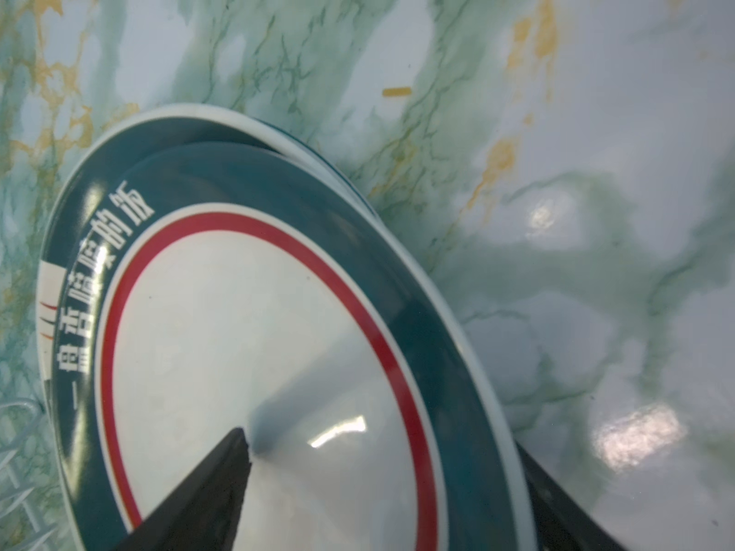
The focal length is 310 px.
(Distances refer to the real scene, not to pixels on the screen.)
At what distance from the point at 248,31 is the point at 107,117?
0.091 m

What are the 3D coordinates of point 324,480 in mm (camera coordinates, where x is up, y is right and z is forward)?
(-60, -13, 98)

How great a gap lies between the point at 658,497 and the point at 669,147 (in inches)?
3.45

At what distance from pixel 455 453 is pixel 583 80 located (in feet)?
0.308

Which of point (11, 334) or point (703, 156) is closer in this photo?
point (703, 156)

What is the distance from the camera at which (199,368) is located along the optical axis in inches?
4.48

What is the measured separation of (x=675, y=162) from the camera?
0.075 metres

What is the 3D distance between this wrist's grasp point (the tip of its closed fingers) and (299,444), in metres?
0.021

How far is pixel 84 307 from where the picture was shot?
0.411 feet

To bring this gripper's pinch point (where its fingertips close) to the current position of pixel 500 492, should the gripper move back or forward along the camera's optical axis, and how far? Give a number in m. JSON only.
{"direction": "back", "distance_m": 0.032}

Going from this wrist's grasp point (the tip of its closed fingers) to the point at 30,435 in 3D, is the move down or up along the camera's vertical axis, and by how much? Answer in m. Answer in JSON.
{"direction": "down", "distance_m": 0.055}

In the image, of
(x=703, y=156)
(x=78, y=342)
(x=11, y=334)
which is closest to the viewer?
(x=703, y=156)

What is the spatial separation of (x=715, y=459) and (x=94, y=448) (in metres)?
0.217

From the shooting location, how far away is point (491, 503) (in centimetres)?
6.4

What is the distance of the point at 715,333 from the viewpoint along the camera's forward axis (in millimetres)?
77

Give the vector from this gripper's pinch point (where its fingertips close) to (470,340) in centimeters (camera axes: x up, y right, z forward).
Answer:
(2.9, 3.4, 0.3)

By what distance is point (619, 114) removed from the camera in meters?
0.078

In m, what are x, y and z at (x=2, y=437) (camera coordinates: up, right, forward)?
(-0.113, -0.272, 0.232)

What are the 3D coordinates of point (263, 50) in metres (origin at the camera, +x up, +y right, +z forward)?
(0.079, -0.039, 0.113)

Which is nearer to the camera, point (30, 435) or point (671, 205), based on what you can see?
point (671, 205)

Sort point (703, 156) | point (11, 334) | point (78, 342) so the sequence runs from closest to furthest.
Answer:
point (703, 156)
point (78, 342)
point (11, 334)

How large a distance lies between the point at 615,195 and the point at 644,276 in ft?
0.070

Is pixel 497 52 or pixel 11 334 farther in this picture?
pixel 11 334

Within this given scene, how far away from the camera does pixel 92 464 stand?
13.5 centimetres

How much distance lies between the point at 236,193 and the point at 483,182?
7.2 cm

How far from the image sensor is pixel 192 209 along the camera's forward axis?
0.097 m

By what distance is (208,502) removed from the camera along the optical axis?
0.070m
